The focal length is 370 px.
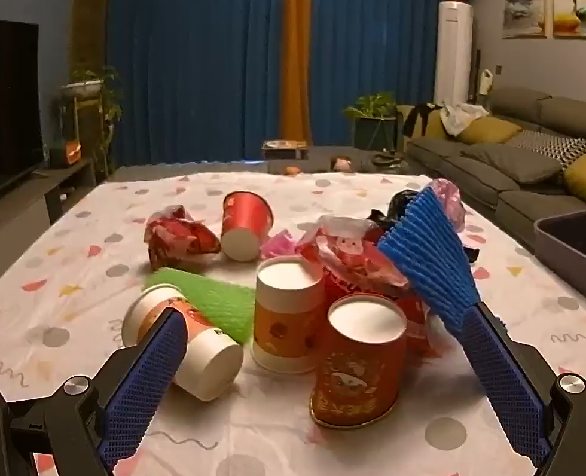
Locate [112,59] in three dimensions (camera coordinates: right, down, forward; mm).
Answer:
(-1738, -1620, 2821)

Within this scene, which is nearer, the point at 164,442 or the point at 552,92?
the point at 164,442

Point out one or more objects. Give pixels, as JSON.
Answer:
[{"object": "blue foam net", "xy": [428, 260]}, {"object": "green foam net", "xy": [216, 302]}]

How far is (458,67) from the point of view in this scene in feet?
9.381

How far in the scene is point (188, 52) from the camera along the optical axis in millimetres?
2900

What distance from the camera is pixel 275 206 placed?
24.62 inches

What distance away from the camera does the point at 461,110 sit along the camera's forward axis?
254.6 cm

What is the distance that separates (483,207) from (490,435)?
5.702 feet

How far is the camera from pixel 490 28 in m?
2.647

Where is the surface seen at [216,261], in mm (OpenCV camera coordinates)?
(-97, 30, 452)

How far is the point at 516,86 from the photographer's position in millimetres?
2476

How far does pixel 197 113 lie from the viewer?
10.314 ft

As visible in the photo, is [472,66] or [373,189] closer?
[373,189]

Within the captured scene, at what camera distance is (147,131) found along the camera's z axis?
3153 millimetres

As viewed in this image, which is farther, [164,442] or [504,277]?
[504,277]

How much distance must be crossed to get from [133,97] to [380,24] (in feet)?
7.941

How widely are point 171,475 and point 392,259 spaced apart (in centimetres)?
21.9

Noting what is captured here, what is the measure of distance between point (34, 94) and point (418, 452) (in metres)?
2.189
